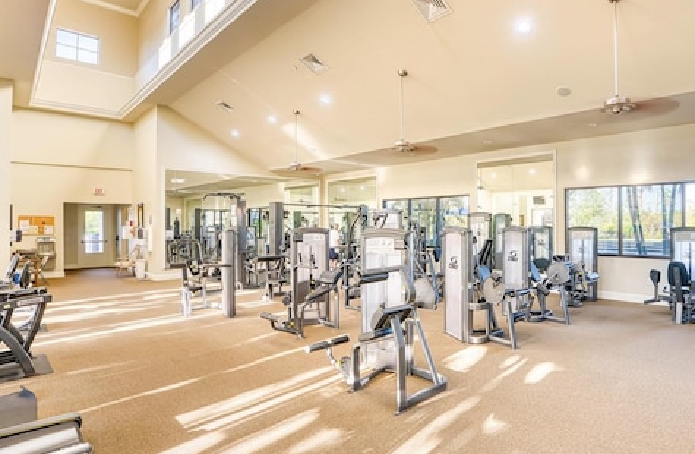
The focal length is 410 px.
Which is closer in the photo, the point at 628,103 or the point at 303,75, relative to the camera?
the point at 628,103

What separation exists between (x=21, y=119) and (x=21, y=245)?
3.29 metres

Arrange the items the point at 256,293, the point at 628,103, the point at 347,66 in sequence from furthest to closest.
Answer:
the point at 256,293 → the point at 347,66 → the point at 628,103

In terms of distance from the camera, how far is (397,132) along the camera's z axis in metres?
8.74

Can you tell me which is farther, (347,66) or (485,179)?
(485,179)

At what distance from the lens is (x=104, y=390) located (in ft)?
12.8

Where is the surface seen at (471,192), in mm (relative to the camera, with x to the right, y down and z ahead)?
(3114, -857, 9891)

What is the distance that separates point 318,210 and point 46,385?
34.8 ft

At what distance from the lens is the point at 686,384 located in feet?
11.3

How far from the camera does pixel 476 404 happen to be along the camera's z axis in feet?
10.6

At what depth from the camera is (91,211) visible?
14253 mm

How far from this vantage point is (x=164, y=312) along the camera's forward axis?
726 centimetres

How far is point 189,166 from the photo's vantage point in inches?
464

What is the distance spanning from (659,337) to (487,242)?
2460 mm

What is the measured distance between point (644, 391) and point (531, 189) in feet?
32.3

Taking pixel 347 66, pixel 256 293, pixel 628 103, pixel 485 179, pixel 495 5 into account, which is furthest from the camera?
pixel 485 179

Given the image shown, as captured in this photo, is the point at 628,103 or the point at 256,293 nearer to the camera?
the point at 628,103

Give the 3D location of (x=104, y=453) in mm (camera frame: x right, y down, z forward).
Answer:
(-1528, 1439, 2809)

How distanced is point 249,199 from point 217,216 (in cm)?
143

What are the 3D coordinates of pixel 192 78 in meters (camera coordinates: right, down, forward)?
(-3.41, -3.33, 9.51)

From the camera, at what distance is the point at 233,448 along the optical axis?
2786 millimetres

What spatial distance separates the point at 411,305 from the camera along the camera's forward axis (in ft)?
11.1

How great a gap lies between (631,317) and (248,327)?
5.83m
